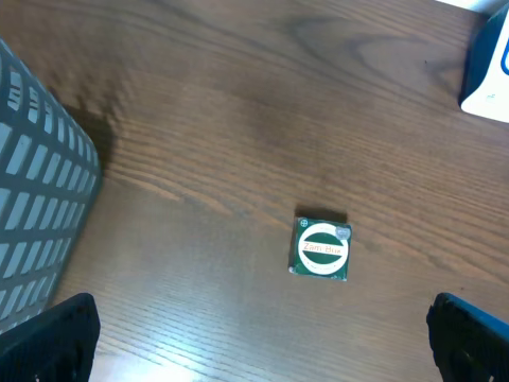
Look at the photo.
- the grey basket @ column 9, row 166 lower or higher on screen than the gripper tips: higher
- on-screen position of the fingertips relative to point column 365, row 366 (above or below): above
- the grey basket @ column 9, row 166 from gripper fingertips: 7.6 inches
